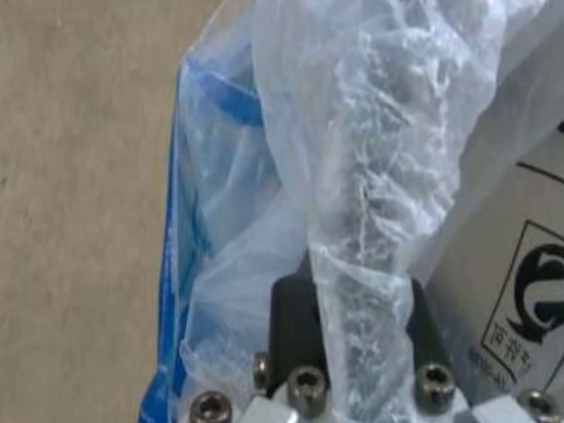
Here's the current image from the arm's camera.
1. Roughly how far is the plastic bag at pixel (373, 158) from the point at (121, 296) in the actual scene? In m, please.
0.398 m
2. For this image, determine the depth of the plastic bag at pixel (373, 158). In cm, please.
10.5 cm
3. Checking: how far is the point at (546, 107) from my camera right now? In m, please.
0.202 m
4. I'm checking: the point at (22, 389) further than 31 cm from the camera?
Yes
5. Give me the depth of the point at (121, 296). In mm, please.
456 mm
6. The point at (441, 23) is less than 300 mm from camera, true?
Yes
